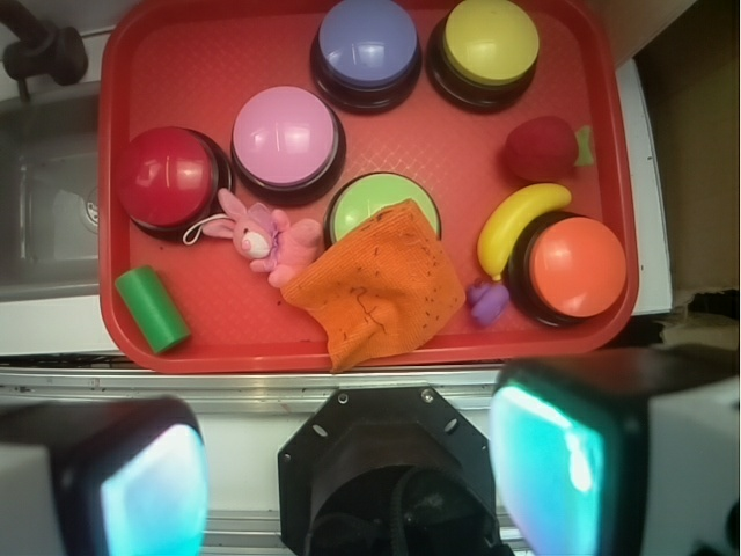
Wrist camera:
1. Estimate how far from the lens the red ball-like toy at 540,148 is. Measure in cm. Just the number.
25.8
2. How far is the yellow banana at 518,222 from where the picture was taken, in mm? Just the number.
266
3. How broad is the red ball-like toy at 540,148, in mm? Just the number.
51
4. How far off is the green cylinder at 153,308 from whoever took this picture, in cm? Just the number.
26.9
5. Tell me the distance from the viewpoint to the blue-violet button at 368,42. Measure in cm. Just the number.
25.8
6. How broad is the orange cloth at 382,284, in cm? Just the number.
9.7
